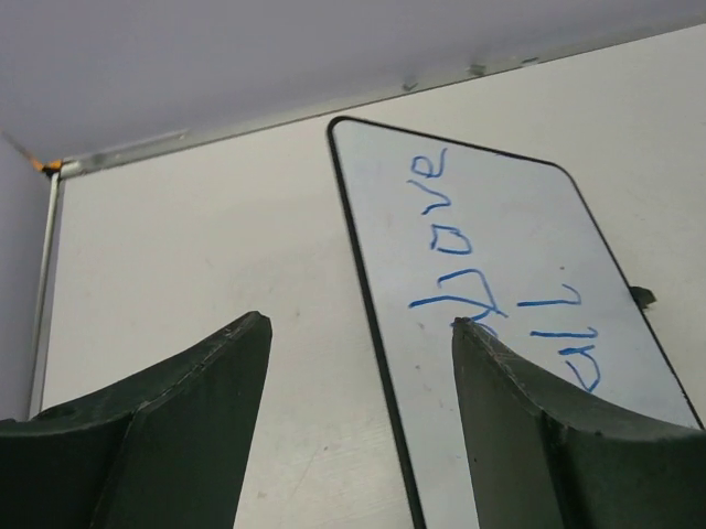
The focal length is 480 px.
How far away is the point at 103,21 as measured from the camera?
550 mm

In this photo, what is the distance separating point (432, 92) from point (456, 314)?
425 mm

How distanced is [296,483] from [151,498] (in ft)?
1.334

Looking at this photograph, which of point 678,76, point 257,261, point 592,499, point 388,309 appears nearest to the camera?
point 592,499

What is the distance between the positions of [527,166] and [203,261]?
1.269 feet

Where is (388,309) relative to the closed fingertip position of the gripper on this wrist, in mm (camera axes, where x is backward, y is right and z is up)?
(-171, 23, -11)

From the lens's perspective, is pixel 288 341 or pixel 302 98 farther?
pixel 302 98

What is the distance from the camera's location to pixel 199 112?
684 millimetres

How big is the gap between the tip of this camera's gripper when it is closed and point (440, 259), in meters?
0.228

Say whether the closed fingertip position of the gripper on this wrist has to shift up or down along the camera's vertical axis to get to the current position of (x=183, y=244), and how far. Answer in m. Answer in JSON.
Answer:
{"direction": "up", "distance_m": 0.044}

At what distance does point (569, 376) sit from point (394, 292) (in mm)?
156

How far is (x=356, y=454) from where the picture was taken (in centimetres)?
44.9

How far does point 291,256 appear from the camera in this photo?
1.859 ft

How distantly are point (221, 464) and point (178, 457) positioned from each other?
0.98 inches

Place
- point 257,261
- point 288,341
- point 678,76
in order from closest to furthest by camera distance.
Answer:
point 288,341
point 257,261
point 678,76

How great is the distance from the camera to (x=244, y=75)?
0.645 meters

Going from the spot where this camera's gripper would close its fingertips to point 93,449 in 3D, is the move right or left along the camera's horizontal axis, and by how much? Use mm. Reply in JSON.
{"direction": "left", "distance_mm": 34}

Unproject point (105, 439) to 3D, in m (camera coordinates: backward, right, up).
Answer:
(-0.063, -0.032, -0.023)

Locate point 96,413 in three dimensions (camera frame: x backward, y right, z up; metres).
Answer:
(-0.072, -0.038, -0.022)

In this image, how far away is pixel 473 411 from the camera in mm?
112

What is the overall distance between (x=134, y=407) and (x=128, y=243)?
591 mm

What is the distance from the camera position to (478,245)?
395 mm

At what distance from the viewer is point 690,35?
648mm

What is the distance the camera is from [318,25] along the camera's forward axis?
600 mm

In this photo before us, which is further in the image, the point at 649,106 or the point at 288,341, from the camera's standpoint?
the point at 649,106

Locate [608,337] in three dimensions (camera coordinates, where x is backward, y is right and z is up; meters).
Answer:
(-0.402, 0.222, -0.064)
